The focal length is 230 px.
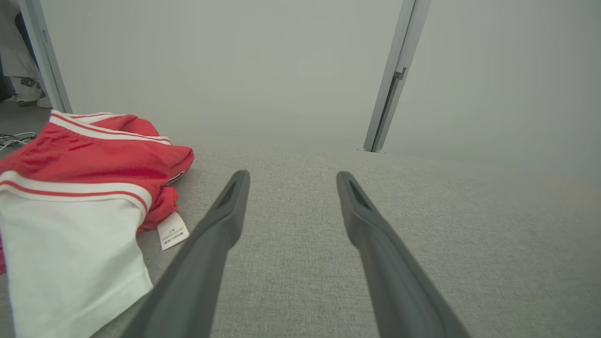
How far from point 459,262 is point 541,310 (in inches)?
2.97

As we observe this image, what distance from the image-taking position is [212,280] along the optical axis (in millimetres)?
67

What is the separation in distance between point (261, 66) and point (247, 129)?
0.200 m

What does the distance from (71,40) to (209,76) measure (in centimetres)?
41.5

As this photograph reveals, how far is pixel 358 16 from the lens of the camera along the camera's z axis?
589 mm

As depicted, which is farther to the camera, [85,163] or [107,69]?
[107,69]

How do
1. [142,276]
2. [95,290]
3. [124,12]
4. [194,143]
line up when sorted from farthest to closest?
[124,12]
[194,143]
[142,276]
[95,290]

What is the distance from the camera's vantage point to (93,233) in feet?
0.549

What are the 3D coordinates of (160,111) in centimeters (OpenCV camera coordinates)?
(-44.3, -16.6, 73.2)

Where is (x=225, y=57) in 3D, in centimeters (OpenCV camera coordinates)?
(-20.9, -29.9, 64.8)

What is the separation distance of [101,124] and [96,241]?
13.9 cm

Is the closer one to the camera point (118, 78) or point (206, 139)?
point (206, 139)

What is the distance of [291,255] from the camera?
8.69 inches

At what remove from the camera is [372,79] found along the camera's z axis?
2.176 ft

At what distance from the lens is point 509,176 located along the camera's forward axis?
16.08 inches

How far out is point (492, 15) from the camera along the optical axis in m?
0.572

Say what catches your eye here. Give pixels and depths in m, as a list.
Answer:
- garment [80, 188]: 0.182 m

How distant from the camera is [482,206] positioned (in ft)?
1.037
